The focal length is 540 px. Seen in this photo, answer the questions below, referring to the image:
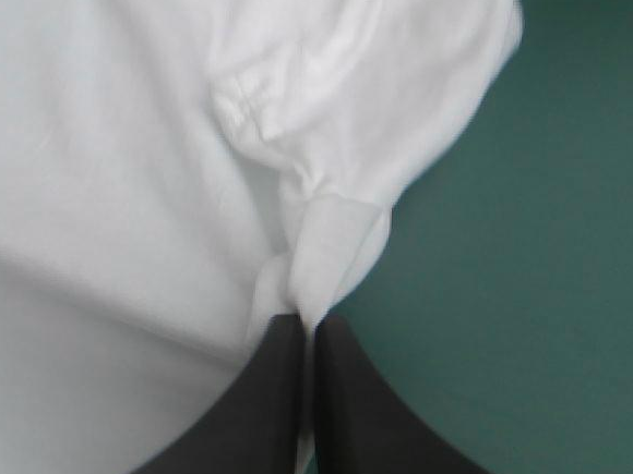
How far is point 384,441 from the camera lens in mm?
74

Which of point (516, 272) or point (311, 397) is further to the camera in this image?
point (516, 272)

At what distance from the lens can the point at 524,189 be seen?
0.268 m

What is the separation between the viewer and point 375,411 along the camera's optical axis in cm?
8.2

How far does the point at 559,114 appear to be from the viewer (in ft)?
0.890

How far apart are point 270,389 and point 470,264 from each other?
0.196 meters

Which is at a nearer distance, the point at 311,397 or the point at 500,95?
the point at 311,397

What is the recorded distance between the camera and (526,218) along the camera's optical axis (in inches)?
10.52

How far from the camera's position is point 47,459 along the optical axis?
24.9 cm

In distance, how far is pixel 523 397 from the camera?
0.260 metres

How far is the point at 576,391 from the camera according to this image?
0.857 ft

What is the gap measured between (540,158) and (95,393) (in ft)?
0.791

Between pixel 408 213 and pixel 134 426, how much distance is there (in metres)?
0.162

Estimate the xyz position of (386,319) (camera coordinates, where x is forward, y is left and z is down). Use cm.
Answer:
(26.2, -3.4, 4.0)

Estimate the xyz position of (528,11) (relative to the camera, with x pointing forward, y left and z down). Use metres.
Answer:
(0.279, -0.110, -0.117)

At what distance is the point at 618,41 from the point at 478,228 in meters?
0.120

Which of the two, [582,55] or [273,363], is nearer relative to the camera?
[273,363]

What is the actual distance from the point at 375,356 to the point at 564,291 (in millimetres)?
96

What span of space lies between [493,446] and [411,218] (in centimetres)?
11.2

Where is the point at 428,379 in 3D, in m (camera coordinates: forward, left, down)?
(0.260, -0.053, 0.067)

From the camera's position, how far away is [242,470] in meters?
0.065
